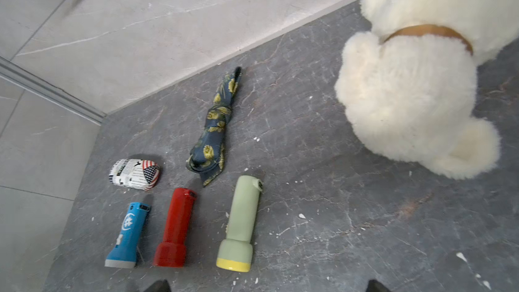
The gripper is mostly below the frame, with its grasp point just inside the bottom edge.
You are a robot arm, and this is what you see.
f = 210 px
The separation between the fingertips and the blue flashlight at (122, 255) measures 39.2 centimetres.
I need to move sideways to line up with the red plastic flashlight at (171, 252), and the move is 15.5 centimetres to the left.
For the fingertips to be even with the red plastic flashlight at (171, 252), the arm must advance 17.1 centimetres.
